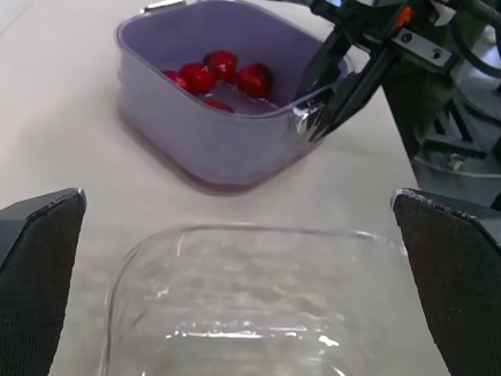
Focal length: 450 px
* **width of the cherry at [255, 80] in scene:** 30 millimeters
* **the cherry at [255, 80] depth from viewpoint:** 385 millimeters
